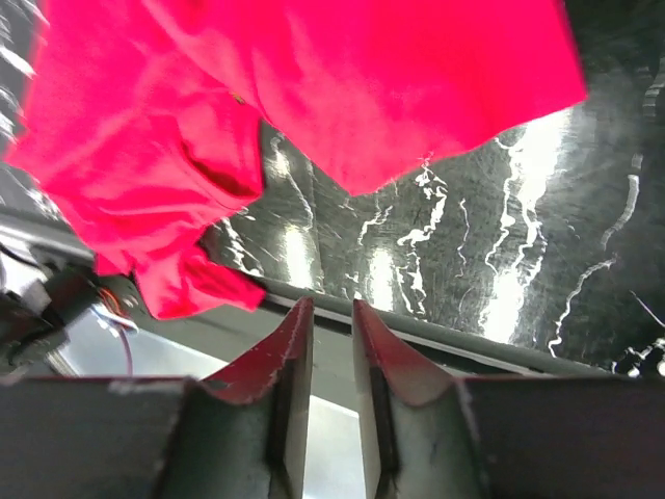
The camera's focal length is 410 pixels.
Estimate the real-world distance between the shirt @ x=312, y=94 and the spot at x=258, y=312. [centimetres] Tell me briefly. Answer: approx 25.0 cm
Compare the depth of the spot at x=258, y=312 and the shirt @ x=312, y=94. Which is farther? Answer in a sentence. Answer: The spot at x=258, y=312, it's more distant.
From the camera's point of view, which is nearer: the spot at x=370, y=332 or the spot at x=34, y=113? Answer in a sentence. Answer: It looks like the spot at x=370, y=332 is nearer.
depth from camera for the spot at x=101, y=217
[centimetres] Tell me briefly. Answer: About 36.6 cm.
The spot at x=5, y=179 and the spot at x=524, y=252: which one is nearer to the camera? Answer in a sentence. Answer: The spot at x=524, y=252 is closer to the camera.
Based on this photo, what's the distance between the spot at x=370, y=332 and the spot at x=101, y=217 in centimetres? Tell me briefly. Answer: ~34.5 cm
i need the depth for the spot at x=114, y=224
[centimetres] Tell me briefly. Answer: Around 36.4 cm.
